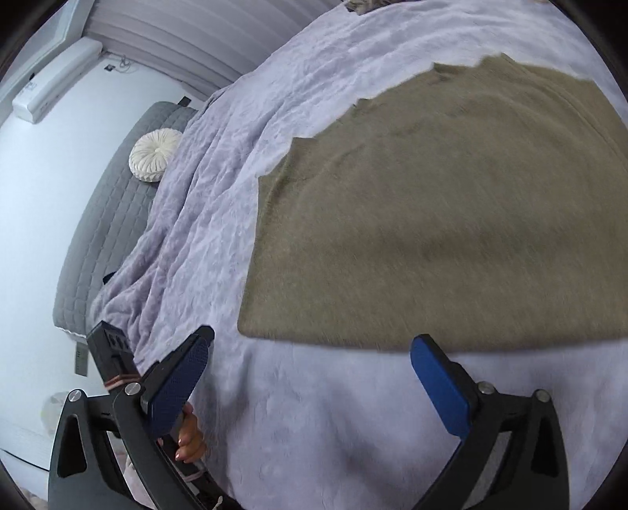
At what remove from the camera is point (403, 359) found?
0.134 m

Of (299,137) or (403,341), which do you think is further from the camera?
(299,137)

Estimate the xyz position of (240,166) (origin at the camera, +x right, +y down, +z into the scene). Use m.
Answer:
(-0.163, -0.247, 0.532)

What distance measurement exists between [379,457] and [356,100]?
386 mm

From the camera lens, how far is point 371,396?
139mm

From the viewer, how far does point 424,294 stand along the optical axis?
0.139m

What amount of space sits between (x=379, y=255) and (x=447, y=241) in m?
0.054

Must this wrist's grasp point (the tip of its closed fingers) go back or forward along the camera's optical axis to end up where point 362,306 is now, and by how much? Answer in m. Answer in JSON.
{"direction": "forward", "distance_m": 0.040}

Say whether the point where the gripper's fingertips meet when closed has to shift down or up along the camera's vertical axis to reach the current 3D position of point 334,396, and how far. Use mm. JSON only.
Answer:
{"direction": "down", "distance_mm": 58}

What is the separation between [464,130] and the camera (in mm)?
143

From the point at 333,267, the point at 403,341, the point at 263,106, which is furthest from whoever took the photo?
the point at 263,106

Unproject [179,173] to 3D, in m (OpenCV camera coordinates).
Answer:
(-0.539, -0.396, 0.858)

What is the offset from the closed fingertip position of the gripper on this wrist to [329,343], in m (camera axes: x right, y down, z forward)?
(0.016, 0.021, 0.050)

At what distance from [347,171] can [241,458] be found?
0.328m

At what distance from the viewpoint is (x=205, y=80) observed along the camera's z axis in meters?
1.494

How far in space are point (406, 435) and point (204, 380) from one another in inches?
11.54

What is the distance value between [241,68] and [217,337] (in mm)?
2013

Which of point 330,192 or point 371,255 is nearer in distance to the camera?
point 371,255

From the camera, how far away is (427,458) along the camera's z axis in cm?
9.2

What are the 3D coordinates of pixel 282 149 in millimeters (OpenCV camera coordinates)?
(-41, -196, 364)

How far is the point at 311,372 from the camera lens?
18.5 centimetres

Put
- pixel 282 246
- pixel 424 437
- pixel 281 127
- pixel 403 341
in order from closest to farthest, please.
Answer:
pixel 424 437 → pixel 403 341 → pixel 282 246 → pixel 281 127

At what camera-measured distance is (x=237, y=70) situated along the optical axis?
54.70 inches

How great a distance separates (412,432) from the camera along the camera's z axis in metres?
0.107

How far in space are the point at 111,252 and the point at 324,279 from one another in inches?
47.78

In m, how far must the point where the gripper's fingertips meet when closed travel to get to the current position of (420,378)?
0.064

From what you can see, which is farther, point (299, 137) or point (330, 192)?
point (299, 137)
